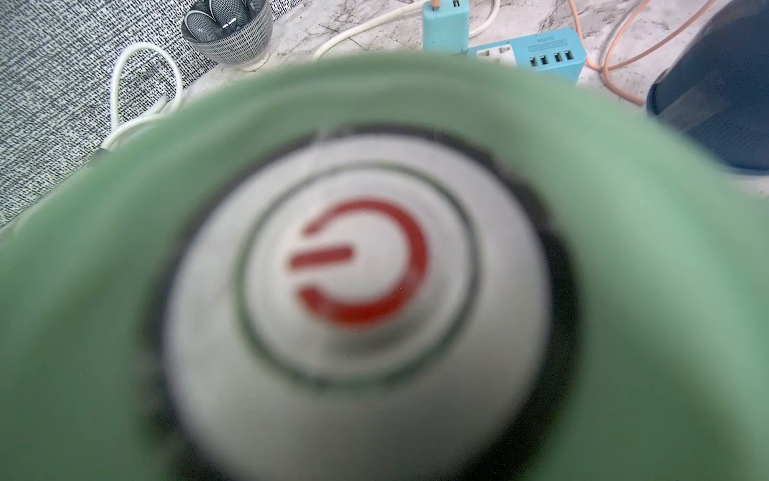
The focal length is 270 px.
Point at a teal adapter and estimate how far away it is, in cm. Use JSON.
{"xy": [444, 22], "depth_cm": 22.8}
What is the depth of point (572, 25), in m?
0.294
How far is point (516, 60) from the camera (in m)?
0.247
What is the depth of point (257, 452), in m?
0.065
